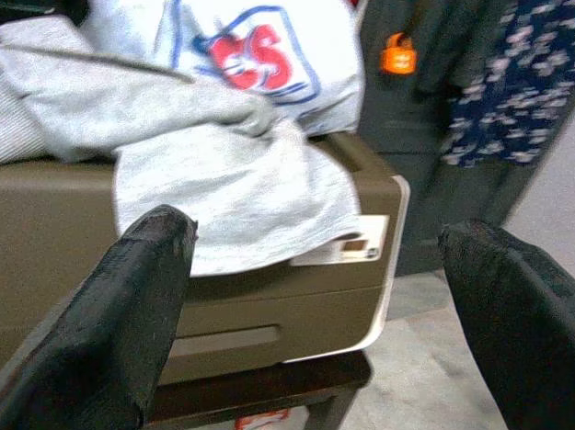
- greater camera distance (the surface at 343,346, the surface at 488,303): the surface at 343,346
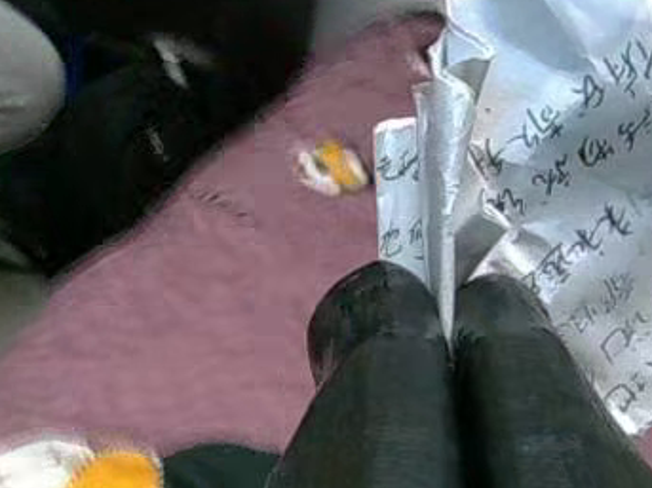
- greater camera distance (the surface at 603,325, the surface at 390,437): the surface at 603,325
